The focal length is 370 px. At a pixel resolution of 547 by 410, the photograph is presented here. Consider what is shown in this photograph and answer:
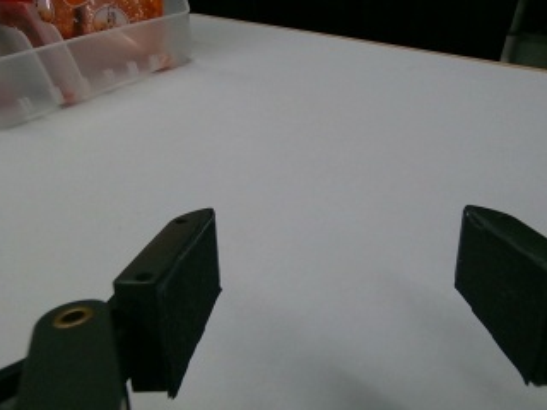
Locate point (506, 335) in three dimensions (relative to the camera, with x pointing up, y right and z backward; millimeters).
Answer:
(-28, 51, -76)

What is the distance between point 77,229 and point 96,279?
0.043m

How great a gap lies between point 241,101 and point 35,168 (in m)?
0.161

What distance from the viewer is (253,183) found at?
22.7cm

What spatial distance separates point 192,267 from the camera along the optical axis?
8.1 cm

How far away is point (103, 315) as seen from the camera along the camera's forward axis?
6.5cm

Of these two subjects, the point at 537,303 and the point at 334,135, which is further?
the point at 334,135

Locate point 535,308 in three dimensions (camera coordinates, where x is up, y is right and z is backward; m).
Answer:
(-0.020, 0.050, -0.067)

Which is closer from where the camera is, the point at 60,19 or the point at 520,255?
the point at 520,255

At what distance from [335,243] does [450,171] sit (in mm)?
94

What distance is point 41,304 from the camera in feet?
0.556

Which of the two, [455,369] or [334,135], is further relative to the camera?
[334,135]

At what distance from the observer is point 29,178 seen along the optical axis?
10.05 inches

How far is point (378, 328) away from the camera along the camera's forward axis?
14.1 cm

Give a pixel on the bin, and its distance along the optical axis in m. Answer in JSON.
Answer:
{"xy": [40, 84], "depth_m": 0.320}

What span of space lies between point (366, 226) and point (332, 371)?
0.079 meters

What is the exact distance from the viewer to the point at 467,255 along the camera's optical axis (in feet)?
0.298

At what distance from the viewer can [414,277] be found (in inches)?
6.24
